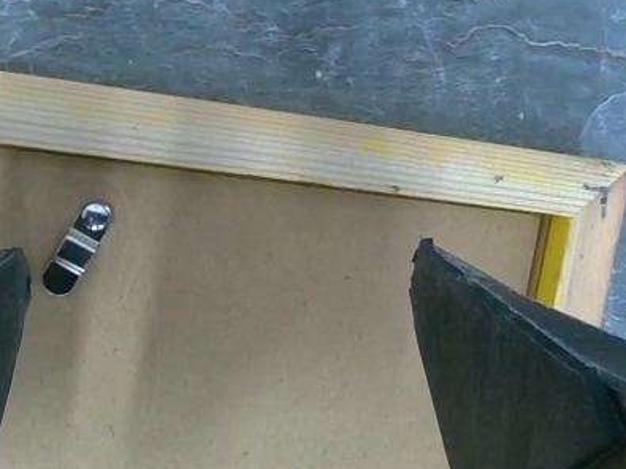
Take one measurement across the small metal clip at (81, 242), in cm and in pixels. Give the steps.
Actual span ≈ 2.5 cm
Edges: (51, 294), (104, 203)
Span in the image = sqrt((104 - 51)^2 + (294 - 203)^2) = 105 px
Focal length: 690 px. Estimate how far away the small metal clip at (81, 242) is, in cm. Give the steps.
Distance = focal length * actual span / span in the image = 690 * 2.5 / 105 = 16.4 cm
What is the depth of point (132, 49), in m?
0.16
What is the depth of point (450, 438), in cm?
12.4
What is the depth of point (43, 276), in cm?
16.2
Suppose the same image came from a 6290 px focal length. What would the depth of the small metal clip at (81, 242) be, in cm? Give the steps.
Distance = focal length * actual span / span in the image = 6290 * 2.5 / 105 = 149.8 cm
